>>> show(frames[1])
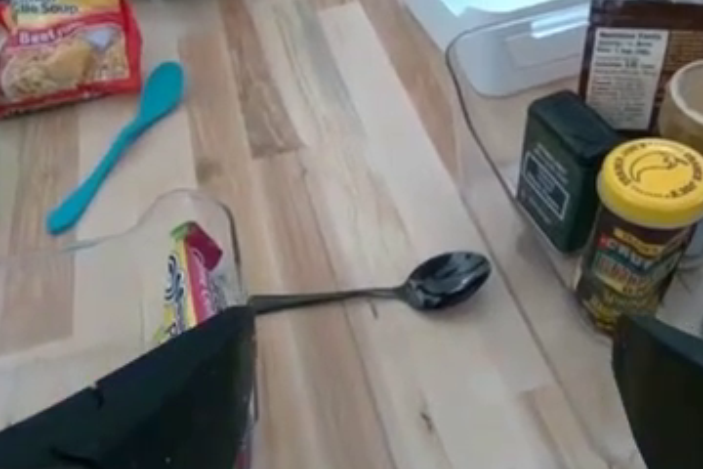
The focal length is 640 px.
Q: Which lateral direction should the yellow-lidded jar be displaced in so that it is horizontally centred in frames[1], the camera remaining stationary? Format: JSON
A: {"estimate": "left"}
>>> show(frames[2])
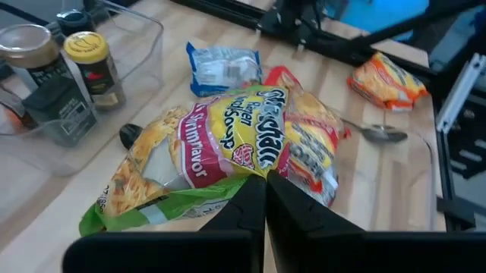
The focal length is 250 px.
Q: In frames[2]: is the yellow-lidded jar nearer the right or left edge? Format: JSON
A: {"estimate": "left"}
